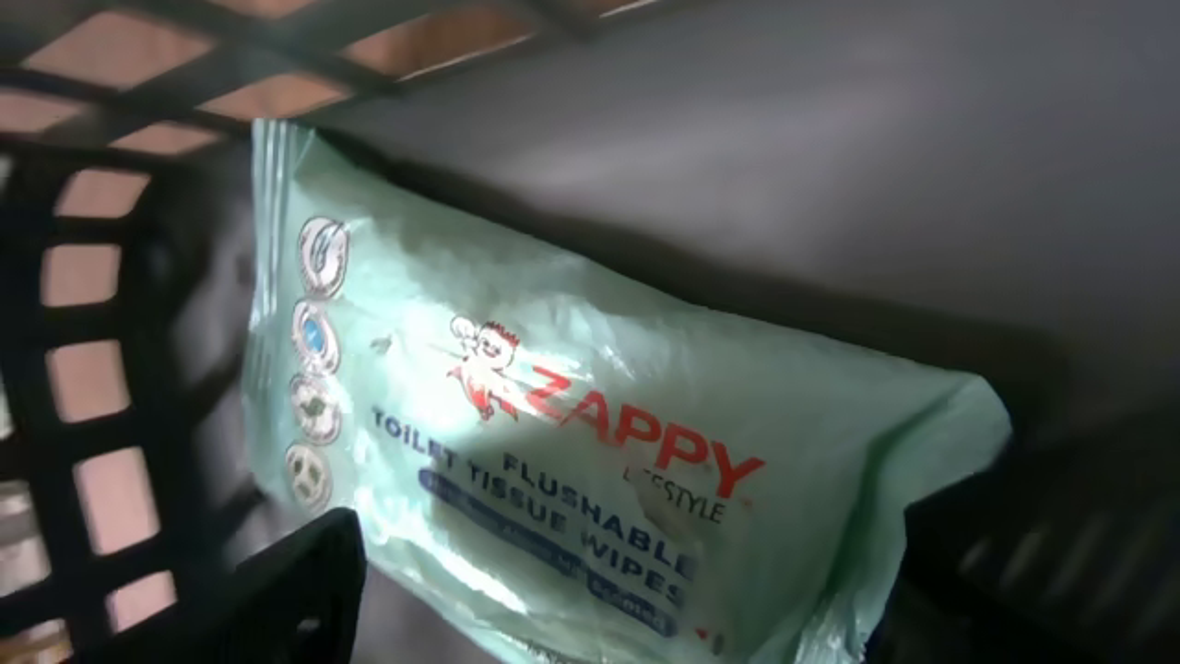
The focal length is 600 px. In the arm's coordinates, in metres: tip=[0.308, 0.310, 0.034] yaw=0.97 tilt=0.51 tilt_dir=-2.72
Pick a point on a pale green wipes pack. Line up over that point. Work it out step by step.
Pale green wipes pack: at (629, 463)
Where the gripper would land: (590, 544)
Offset right in the picture ≈ 0.008 m
Offset up in the picture ≈ 0.018 m
Picture right, in the arm's axes = (cos(yaw), sin(yaw)) = (cos(0.97), sin(0.97)) = (0.565, 0.825)
Picture up, in the arm's axes = (-sin(yaw), cos(yaw)) = (-0.825, 0.565)
Move = offset right · picture right + offset up · picture up = 0.008 · (0.565, 0.825) + 0.018 · (-0.825, 0.565) = (-0.010, 0.017) m
New position = tip + move = (0.308, 0.310) + (-0.010, 0.017) = (0.298, 0.327) m
Length of the move = √((-0.010)² + 0.017²) = 0.01972 m
Lined up already (within 0.02 m)? 0.01972 < 0.02, so yes
